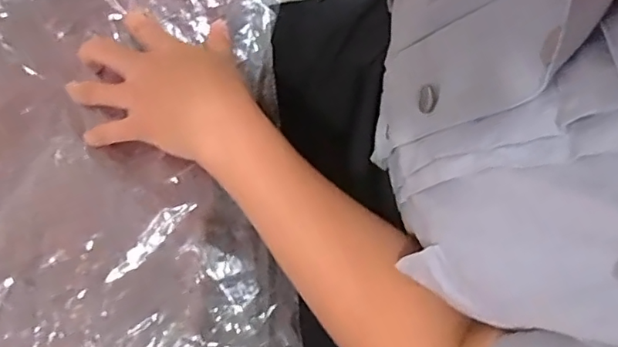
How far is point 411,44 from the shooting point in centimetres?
28.3

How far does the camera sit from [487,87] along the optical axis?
247 millimetres

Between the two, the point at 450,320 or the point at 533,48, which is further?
the point at 450,320

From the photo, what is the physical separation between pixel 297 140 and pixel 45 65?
0.716 feet

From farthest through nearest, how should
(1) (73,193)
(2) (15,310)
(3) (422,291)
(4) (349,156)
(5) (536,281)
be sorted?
(4) (349,156) > (1) (73,193) > (2) (15,310) > (3) (422,291) > (5) (536,281)

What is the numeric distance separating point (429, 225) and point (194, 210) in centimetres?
20.7

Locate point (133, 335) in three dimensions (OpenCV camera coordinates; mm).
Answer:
(-125, 118, 396)

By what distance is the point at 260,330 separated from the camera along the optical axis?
0.361 metres

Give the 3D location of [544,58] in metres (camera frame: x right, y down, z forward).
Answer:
(0.098, -0.048, 0.216)

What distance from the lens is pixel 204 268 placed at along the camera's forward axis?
0.404m

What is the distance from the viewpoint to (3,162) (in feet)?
1.441

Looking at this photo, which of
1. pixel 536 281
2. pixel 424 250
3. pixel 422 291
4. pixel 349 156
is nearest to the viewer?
pixel 536 281

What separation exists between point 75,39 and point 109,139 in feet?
0.360

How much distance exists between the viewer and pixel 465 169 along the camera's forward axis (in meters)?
0.249

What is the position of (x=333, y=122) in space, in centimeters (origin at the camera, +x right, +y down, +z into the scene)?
(2.5, -4.8, 51.3)

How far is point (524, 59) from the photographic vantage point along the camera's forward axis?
0.757 ft

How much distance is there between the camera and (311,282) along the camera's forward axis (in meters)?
0.344

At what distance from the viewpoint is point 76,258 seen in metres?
0.419

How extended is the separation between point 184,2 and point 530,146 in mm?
344

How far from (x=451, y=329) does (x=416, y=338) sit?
0.83 inches

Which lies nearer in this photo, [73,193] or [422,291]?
[422,291]

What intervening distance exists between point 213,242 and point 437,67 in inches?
8.78

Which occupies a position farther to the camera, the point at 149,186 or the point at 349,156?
the point at 349,156
